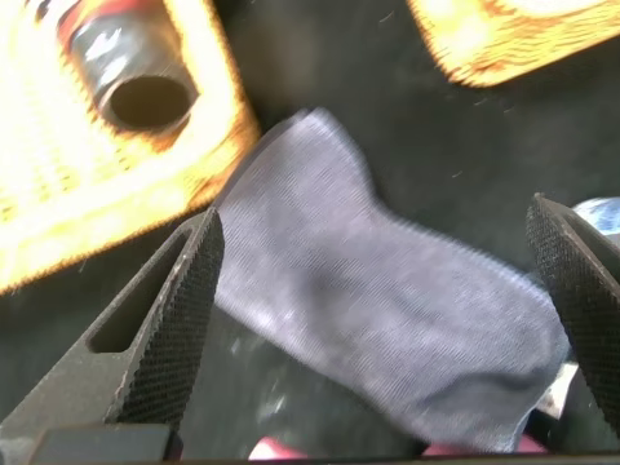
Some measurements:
In this image, the depth of the cloth at x=375, y=322 is roughly 7.2 inches.
In this image, the depth of the spot at x=472, y=138 is roughly 8.5 inches.
In this image, the depth of the spot at x=94, y=246 is roughly 8.3 inches.
